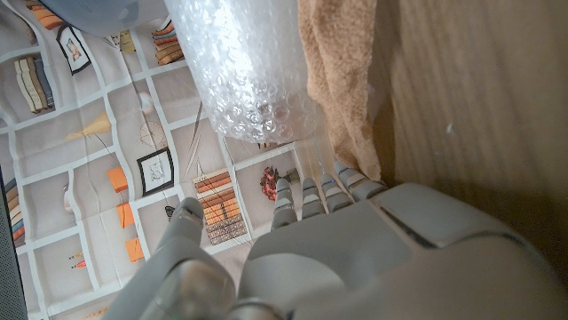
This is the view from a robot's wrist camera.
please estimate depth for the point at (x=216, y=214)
I'd say 58 centimetres.
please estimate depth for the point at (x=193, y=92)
I'd say 59 centimetres.
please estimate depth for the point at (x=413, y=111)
I'd say 9 centimetres.
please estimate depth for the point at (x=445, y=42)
I'd say 7 centimetres.
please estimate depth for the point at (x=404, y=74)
I'd say 9 centimetres.
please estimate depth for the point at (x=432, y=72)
I'd say 8 centimetres.
